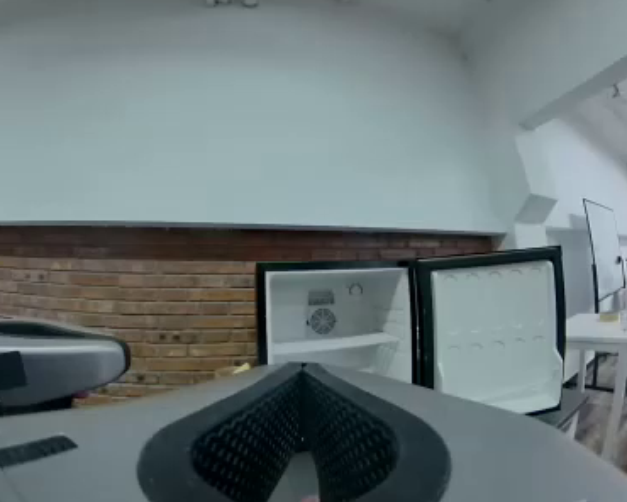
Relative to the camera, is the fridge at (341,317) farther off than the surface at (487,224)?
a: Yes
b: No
b: No

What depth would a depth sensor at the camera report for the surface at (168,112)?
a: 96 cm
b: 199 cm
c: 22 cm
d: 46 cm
a: 96 cm

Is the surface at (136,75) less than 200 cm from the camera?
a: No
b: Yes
b: Yes

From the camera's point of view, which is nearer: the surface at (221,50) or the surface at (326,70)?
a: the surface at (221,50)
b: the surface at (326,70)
a: the surface at (221,50)

